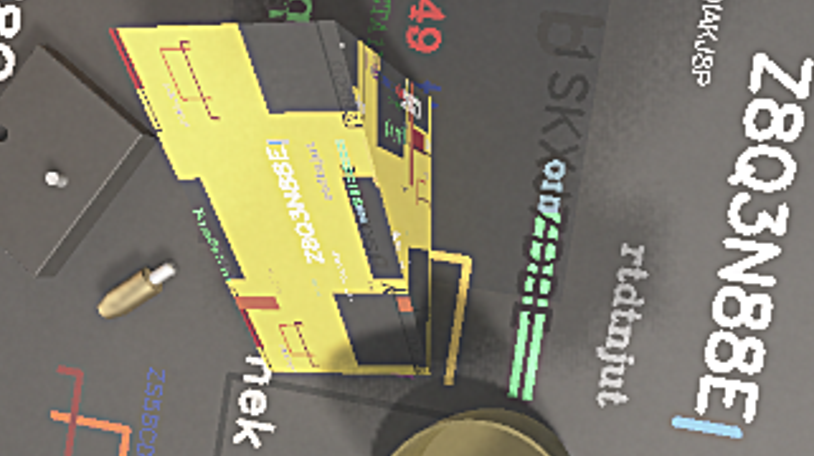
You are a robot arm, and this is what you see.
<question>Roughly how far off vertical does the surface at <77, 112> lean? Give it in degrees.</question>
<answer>90</answer>
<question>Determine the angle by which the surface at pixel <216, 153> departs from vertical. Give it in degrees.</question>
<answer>43</answer>
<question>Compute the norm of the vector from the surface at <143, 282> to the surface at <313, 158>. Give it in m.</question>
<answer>0.13</answer>
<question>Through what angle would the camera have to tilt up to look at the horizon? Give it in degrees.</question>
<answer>75</answer>
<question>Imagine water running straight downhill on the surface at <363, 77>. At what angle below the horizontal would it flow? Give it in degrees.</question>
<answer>90</answer>
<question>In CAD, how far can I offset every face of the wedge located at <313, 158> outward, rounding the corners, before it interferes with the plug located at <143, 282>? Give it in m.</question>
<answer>0.04</answer>
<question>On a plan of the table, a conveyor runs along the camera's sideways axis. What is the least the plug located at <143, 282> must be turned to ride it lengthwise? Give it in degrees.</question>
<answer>32</answer>
